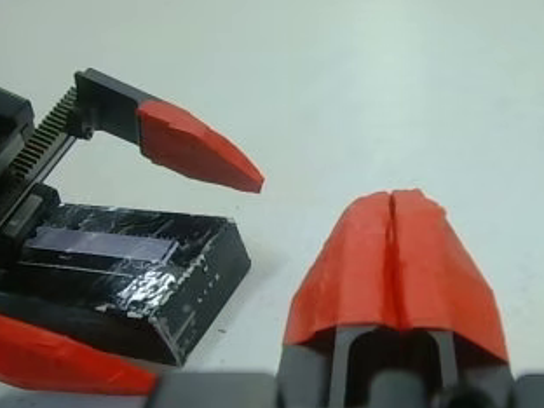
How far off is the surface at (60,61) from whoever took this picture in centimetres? 51.7 cm.
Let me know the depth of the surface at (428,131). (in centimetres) 26.8 cm.
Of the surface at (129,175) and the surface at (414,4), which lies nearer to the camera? The surface at (129,175).
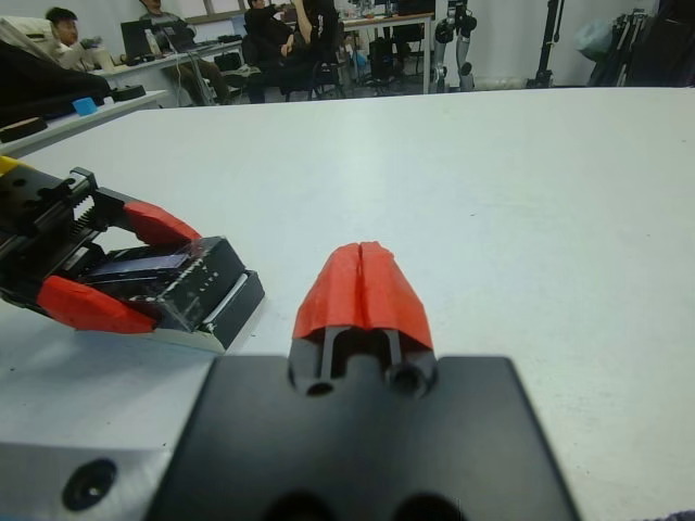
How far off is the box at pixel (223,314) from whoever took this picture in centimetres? 17.6 cm.
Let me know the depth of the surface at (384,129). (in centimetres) 47.4 cm.
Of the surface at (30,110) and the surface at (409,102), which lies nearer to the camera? The surface at (409,102).
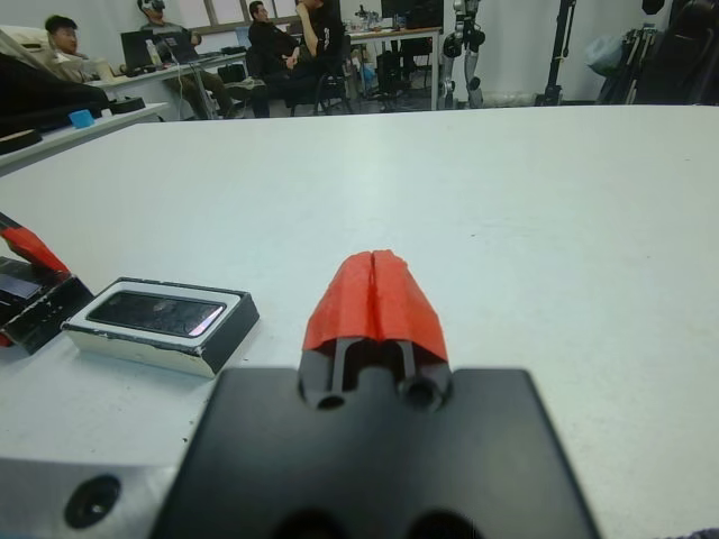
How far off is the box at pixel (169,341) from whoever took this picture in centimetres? 17.5 cm.
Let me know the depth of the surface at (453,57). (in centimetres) 256.2 cm.
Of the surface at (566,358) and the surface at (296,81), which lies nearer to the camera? The surface at (566,358).
